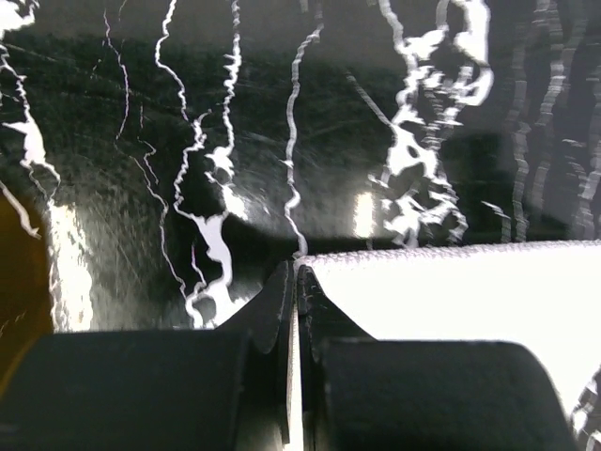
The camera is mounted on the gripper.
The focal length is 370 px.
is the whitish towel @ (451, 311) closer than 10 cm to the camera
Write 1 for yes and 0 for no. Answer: 0
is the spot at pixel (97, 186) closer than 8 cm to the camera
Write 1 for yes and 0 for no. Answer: 0
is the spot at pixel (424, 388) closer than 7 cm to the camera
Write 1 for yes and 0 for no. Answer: 1
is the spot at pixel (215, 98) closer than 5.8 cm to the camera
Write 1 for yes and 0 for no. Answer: 0
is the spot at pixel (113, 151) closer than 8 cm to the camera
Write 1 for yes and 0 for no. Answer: 0
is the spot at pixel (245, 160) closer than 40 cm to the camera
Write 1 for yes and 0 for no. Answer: 1
